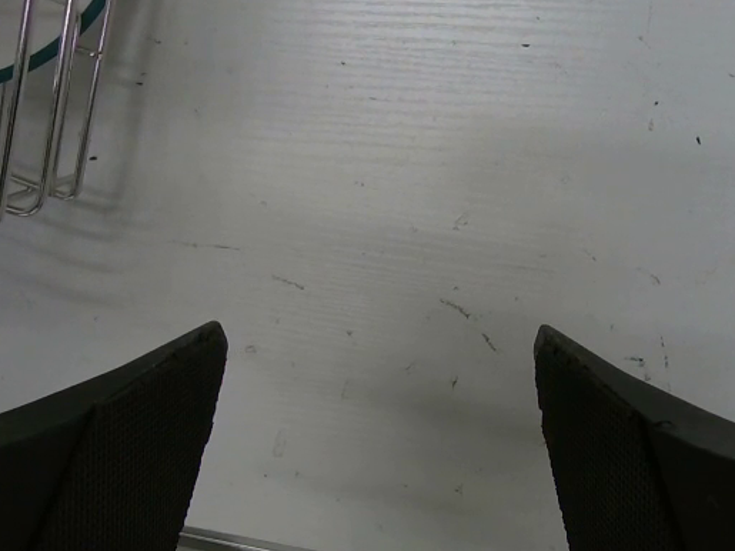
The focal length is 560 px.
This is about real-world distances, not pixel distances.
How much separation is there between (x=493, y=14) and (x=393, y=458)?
0.210 metres

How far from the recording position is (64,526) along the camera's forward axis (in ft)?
0.270

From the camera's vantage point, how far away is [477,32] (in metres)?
0.230

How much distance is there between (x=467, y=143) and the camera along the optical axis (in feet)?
0.788

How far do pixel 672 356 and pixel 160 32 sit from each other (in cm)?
27.3

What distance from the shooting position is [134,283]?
0.936 ft

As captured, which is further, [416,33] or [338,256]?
[338,256]

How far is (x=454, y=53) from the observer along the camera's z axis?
0.766ft

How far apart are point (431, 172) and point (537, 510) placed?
0.564ft

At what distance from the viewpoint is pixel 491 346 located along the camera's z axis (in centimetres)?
25.7

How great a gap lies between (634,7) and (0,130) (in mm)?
296

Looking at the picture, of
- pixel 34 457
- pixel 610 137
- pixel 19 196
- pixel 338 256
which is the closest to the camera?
pixel 34 457

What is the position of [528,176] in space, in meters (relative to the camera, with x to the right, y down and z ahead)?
(0.070, -0.043, 0.238)

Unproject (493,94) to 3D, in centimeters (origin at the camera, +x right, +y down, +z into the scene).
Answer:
(5.3, -7.7, 23.4)

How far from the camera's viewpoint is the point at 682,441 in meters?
0.072

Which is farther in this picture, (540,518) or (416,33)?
(540,518)

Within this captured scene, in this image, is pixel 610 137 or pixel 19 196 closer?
pixel 610 137

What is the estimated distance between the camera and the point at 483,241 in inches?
9.74

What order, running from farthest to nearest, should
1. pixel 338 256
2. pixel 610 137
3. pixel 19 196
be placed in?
pixel 19 196, pixel 338 256, pixel 610 137

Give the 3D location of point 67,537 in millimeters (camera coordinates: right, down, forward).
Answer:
(-43, 38, 83)

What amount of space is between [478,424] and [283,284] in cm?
11.5

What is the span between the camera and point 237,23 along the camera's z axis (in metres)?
0.249

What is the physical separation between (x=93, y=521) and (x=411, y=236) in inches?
7.26
